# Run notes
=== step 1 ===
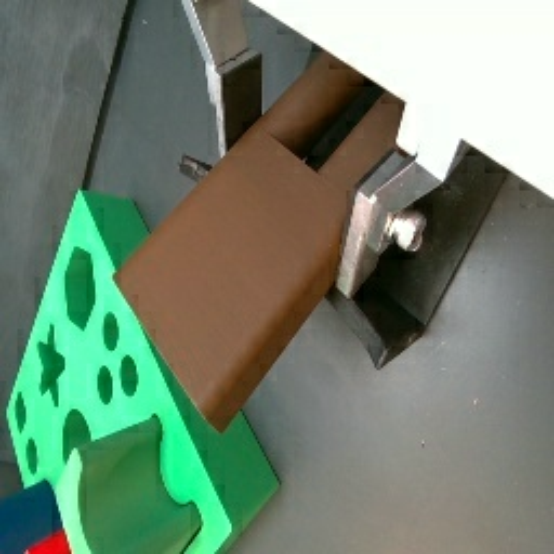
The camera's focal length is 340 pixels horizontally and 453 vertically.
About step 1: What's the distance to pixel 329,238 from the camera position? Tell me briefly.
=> 13.5 cm, roughly.
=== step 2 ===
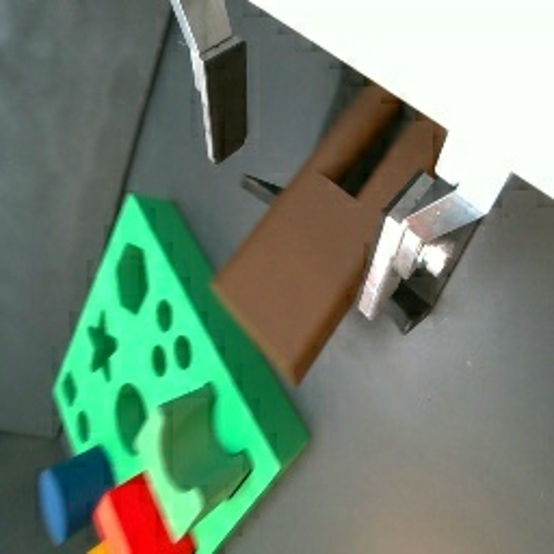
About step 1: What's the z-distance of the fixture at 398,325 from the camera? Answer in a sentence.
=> I'd estimate 14.2 cm.
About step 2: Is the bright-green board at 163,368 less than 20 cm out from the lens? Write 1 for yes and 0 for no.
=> 0
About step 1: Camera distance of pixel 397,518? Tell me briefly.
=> 18.2 cm.
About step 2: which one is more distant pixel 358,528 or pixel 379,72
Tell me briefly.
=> Looks like pixel 358,528.
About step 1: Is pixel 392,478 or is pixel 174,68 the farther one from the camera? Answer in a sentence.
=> Pixel 174,68 sits farther back.
